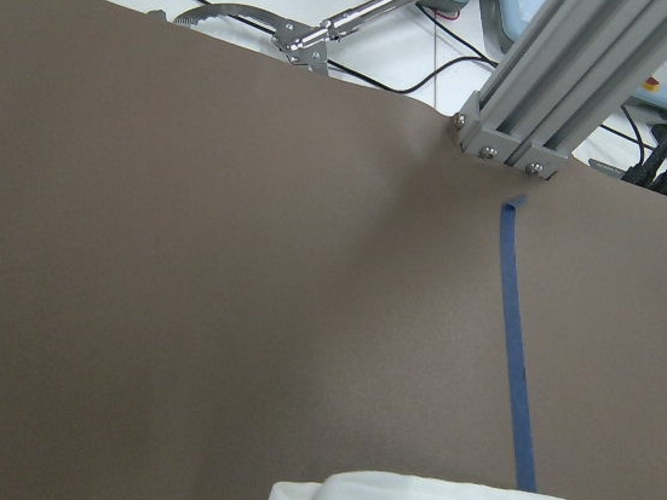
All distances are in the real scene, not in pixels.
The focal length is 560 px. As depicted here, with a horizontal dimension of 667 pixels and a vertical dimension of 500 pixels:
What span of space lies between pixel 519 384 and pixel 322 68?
31.3 cm

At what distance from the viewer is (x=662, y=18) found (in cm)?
26.3

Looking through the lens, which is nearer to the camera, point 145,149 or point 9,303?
point 9,303

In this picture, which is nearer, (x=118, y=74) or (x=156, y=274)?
(x=156, y=274)

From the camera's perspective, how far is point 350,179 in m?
0.30

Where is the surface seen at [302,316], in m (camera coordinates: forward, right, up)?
(0.253, -0.014, -0.030)

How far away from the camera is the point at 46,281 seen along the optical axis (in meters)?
0.23

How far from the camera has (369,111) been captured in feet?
1.10

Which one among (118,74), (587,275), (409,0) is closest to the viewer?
(118,74)

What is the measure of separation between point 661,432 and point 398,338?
14.8 cm

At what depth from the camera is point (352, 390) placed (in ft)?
0.80

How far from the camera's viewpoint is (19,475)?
19.1cm

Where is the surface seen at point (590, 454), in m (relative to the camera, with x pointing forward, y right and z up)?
(0.265, 0.121, -0.097)

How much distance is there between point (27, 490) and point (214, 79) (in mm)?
213

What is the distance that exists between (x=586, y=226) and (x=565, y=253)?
0.03 m

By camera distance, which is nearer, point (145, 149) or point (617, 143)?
point (145, 149)

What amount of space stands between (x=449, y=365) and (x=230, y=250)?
0.378 feet

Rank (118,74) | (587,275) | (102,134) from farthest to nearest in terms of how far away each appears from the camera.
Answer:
(587,275)
(118,74)
(102,134)

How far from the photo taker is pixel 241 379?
23.0 cm

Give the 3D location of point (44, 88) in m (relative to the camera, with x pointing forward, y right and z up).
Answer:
(0.269, -0.138, 0.077)

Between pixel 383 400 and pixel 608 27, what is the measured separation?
0.674ft

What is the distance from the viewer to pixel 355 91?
33.9 cm

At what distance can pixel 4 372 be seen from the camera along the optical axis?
0.671ft
